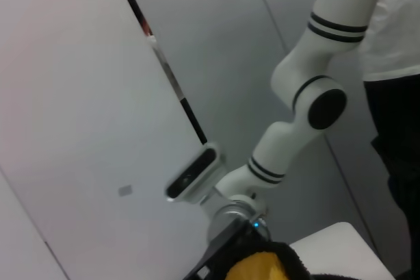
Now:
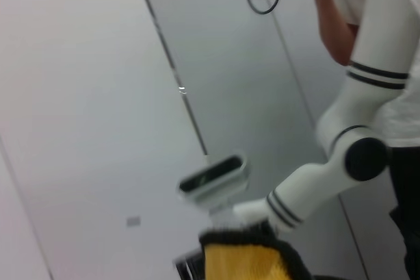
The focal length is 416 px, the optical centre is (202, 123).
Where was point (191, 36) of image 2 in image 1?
out of view
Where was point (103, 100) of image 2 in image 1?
[76, 76]
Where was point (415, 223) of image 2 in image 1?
[396, 151]
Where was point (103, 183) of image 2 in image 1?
[90, 158]
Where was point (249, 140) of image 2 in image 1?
[229, 88]
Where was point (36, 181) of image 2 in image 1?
[22, 165]
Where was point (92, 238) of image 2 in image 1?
[88, 211]
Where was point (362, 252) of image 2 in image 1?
[349, 179]
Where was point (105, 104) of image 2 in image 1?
[78, 79]
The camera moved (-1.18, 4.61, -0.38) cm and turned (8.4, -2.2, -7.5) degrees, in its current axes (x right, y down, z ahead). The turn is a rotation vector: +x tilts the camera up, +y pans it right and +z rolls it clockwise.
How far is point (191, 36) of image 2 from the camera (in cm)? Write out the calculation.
Same point in image 1: out of view, so can't triangulate
Depth by eye ≈ 136.5 cm
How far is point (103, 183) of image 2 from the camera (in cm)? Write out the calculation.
Same point in image 1: (90, 158)
Lens distortion: small
Without the rotation = (90, 158) rotated by (-8.4, 2.2, 7.5) degrees = (97, 206)
Shift in y = 206 - 183 = 23 px
Pixels from centre = 206 - 123 = 83 px
Depth = (focal length * move down - pixels from centre * move ahead) / shift = (416 * 4.61 - 83 * (-0.38)) / 23 = (1917.76 - (-31.54)) / 23 = 1949.3 / 23 = 84.8 cm
